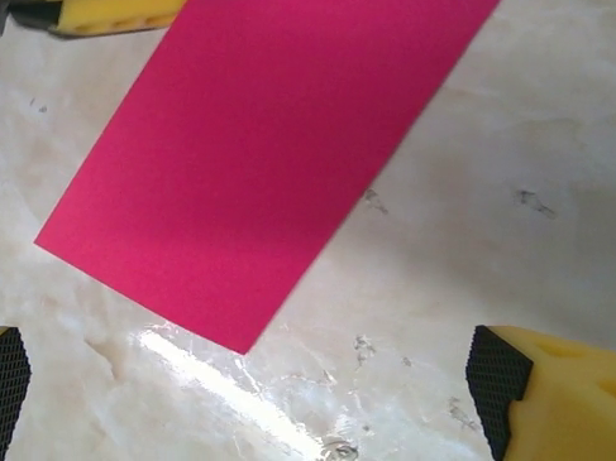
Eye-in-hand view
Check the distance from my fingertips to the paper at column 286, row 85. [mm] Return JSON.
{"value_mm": 103}
